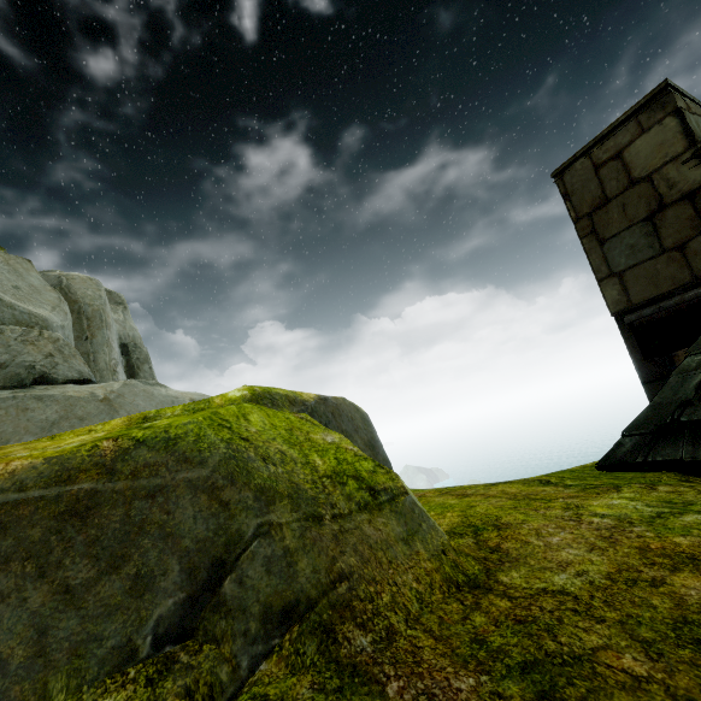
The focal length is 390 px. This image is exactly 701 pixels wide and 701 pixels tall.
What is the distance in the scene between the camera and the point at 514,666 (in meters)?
0.97

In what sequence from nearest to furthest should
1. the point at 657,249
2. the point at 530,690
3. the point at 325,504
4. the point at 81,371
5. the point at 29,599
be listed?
1. the point at 530,690
2. the point at 29,599
3. the point at 325,504
4. the point at 657,249
5. the point at 81,371

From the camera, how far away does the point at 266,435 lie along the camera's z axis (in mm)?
1895

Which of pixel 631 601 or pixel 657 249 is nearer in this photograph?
pixel 631 601

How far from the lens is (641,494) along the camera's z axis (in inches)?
92.1

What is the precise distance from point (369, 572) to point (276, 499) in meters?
0.44

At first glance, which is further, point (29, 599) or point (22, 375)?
point (22, 375)

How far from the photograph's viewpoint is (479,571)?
151 cm

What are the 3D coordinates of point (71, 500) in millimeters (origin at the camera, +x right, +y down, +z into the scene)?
(-949, 516, 1332)

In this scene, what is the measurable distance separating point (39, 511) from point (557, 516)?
2.31 meters

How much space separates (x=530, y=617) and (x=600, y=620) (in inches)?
7.6

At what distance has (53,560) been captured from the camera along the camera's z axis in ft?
4.08

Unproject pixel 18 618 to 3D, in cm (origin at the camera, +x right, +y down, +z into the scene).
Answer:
(-99, 80, 116)

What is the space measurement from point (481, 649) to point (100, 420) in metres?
7.04

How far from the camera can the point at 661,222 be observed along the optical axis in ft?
12.8

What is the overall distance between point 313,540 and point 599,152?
5.13 meters

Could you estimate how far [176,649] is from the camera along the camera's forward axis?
1.16m

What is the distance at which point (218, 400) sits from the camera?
111 inches

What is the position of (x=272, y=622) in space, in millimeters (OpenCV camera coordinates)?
(-243, 858, 1200)

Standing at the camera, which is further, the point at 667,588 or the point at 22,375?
the point at 22,375

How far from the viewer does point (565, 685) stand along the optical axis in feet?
2.93

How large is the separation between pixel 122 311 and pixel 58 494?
1736 centimetres

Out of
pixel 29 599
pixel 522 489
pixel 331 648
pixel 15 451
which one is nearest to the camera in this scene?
pixel 331 648
